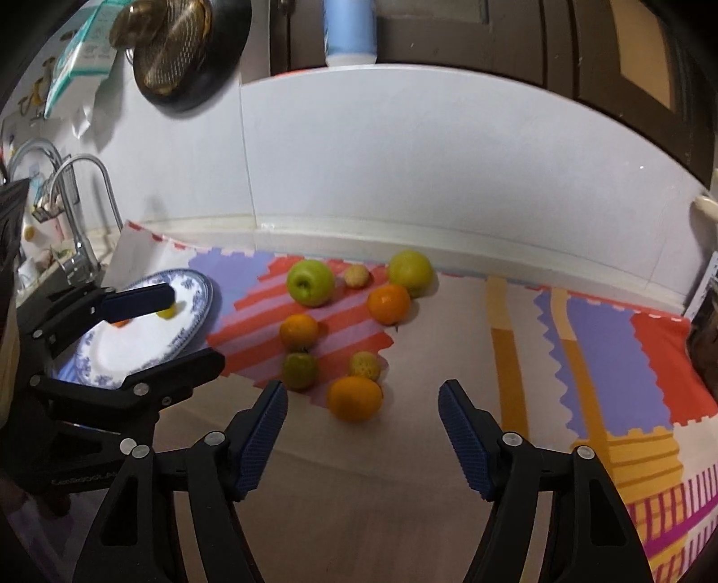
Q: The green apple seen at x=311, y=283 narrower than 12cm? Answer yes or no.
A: yes
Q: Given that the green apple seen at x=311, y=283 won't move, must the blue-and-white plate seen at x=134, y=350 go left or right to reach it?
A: right
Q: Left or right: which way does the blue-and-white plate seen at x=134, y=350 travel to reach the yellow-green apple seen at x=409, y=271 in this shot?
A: right
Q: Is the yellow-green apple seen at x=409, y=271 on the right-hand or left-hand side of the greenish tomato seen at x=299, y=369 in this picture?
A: right
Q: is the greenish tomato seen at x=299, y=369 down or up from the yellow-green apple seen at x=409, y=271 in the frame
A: down
